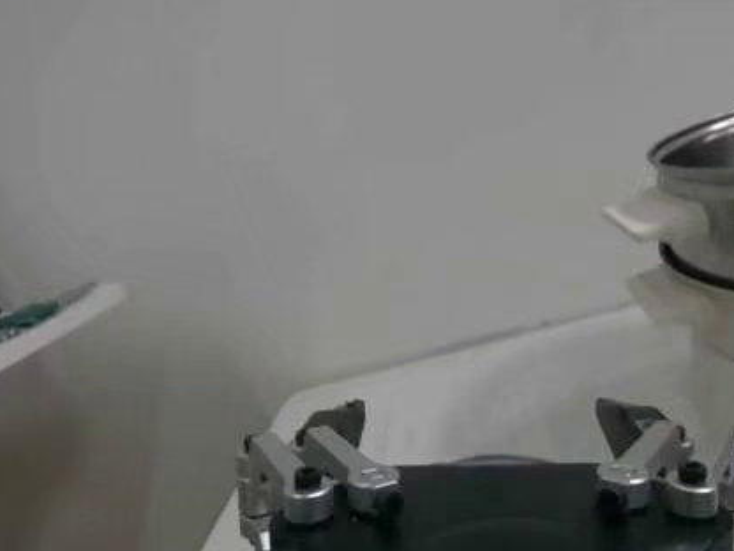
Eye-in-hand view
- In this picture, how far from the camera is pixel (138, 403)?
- Its depth is about 0.868m.
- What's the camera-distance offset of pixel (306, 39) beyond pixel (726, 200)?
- 0.372m behind.
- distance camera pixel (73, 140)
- Pixel (73, 140) sits about 0.762m away.
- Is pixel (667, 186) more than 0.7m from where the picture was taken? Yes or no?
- No.
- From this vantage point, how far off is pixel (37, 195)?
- Depth: 0.793m.
